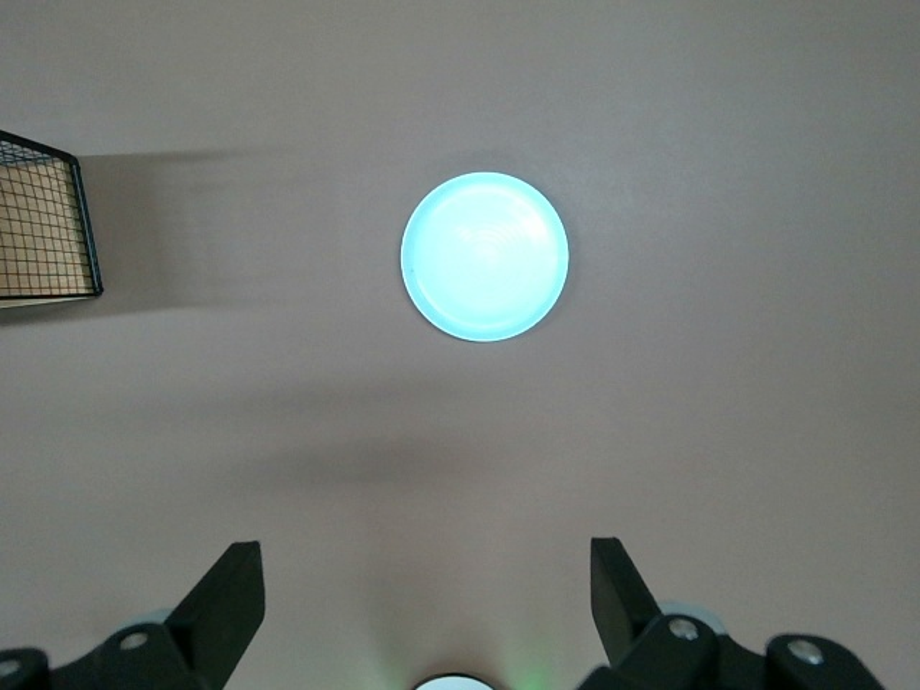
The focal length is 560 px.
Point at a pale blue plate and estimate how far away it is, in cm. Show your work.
Position in the image: (483, 240)
Edges: (485, 173), (485, 341)
Size in pixels = 341 − 173 = 168 px
Real size ≈ 18.7 cm
Depth = focal length × real size / size in pixels = 560 × 18.7 / 168 = 62.3 cm
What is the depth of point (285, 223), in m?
0.629
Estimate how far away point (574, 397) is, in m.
0.652
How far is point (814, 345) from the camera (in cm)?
64.1
